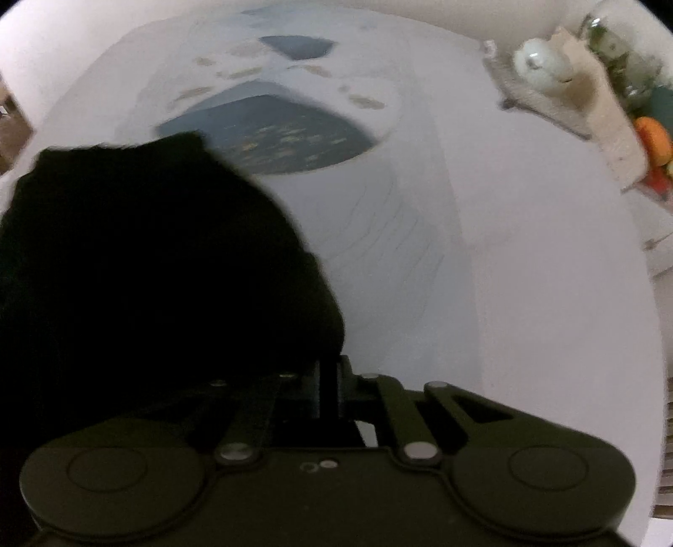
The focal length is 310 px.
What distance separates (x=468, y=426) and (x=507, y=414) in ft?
0.05

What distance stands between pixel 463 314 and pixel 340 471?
0.14 meters

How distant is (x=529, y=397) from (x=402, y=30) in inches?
15.28

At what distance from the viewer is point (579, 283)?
0.588ft

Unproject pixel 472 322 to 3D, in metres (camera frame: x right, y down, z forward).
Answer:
(0.081, 0.015, 0.162)

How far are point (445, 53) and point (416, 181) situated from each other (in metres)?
0.22

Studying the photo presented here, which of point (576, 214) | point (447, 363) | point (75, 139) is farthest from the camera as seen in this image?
point (75, 139)

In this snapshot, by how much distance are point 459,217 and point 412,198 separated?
0.107 ft

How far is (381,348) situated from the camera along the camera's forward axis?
162 mm

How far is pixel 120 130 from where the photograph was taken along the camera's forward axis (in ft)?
0.81

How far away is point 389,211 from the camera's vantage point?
0.614ft

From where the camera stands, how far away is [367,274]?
0.17 m

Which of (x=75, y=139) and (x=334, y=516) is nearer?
(x=334, y=516)

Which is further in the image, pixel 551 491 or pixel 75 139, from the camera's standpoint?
pixel 75 139

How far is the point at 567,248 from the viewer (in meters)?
0.19

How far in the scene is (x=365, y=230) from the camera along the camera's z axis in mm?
184

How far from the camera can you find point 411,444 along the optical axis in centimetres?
6.0

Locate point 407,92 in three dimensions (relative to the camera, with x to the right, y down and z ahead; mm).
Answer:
(70, -173, 222)

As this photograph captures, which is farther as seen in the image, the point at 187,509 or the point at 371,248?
the point at 371,248

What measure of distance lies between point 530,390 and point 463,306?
6.8 centimetres

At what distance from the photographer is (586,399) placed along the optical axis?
6.03 inches

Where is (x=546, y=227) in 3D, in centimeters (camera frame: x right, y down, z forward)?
(16.5, -5.2, 19.0)

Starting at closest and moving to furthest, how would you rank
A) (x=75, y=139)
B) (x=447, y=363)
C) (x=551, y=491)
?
(x=551, y=491)
(x=447, y=363)
(x=75, y=139)
